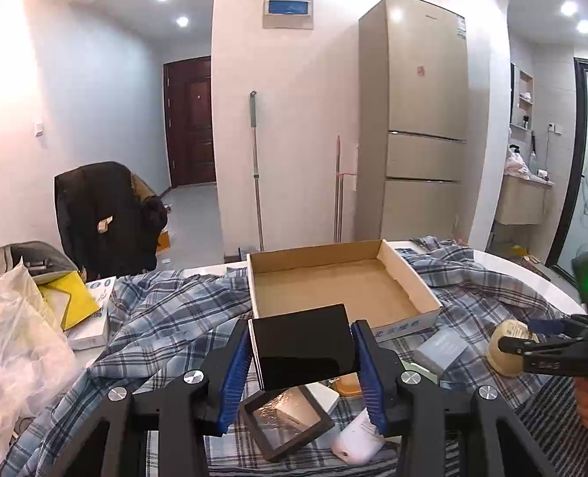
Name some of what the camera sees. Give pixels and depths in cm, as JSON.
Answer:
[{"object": "fridge", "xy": [420, 137], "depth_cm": 121.9}, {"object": "black box", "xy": [302, 351], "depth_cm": 9.7}]

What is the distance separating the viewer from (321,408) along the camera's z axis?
202 millimetres

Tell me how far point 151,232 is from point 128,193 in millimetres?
256

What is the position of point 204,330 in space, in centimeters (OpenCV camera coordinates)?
(-11.9, 12.0, 32.5)

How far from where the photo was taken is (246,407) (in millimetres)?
213

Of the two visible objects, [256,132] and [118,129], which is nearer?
[256,132]

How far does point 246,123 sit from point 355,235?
1070 millimetres

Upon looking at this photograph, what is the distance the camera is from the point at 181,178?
161.36 inches

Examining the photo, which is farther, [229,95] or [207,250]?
[207,250]

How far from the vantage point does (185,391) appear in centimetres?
6.4

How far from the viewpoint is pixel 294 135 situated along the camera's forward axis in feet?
5.298

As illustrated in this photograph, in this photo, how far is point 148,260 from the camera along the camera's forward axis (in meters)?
1.400

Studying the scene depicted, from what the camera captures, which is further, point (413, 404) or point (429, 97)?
point (429, 97)

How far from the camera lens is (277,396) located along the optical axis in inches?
9.03

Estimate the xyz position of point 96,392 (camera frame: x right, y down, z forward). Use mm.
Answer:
(-224, 166, 200)

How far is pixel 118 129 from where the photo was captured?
2290 mm

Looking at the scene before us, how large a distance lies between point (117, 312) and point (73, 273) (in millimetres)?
183

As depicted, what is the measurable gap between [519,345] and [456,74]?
1.491 metres
